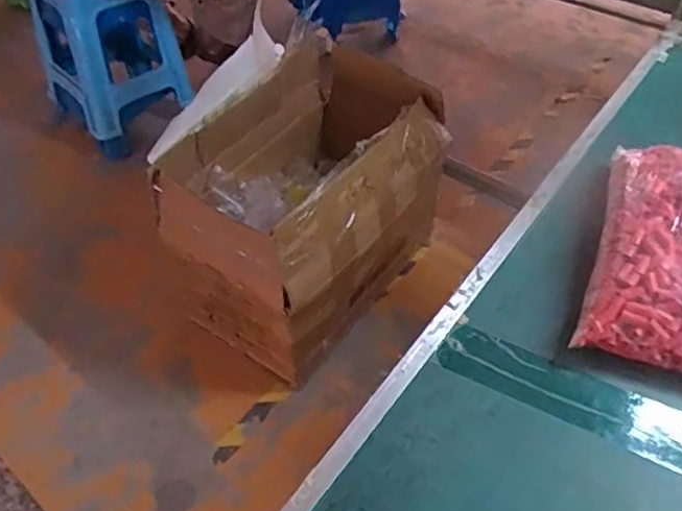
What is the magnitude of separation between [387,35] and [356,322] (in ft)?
4.967

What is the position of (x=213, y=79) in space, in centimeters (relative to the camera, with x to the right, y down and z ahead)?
(-28.4, -39.2, 136.0)

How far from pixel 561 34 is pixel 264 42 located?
60.48 inches

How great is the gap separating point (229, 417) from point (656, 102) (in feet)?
3.406

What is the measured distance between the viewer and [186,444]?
4.417ft

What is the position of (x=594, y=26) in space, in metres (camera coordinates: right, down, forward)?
(1.027, -0.929, 2.494)

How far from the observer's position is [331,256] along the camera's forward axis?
1.259 m

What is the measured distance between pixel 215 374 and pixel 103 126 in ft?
3.563

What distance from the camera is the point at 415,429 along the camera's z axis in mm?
555

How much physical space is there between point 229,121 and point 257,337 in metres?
0.511

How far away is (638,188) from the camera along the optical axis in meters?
0.682

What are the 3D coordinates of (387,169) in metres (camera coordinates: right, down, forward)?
(0.102, -0.187, 1.336)

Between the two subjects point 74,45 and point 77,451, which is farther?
point 74,45

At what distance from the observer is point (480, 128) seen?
2207 millimetres

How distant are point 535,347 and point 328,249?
0.666 m

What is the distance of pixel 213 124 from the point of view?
4.599ft

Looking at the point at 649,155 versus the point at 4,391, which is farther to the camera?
the point at 4,391

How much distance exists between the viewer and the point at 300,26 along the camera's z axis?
153.8 cm

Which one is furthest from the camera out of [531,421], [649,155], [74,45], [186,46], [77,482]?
[186,46]

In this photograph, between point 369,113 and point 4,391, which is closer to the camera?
point 4,391

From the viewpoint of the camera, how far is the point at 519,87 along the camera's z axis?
231.2 centimetres

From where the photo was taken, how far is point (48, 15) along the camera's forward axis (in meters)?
1.836

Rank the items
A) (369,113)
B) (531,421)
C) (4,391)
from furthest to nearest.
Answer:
(369,113)
(4,391)
(531,421)
